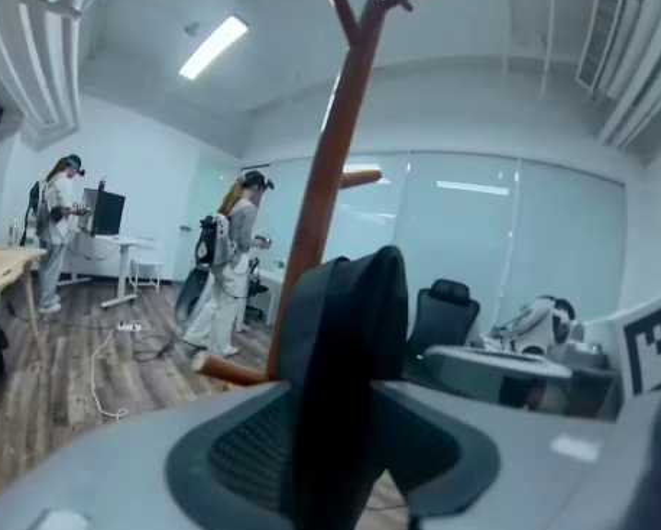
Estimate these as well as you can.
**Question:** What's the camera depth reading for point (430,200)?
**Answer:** It's about 2.09 m away.

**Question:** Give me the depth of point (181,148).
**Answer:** Depth: 3.02 m.

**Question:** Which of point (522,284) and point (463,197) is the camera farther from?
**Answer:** Point (463,197) sits farther back.

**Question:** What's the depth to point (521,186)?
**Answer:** Somewhere near 1.63 m.

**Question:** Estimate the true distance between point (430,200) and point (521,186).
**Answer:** Around 0.91 m.

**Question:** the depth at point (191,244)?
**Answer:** Maybe 3.51 m.

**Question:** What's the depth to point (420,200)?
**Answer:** That's 2.15 m.

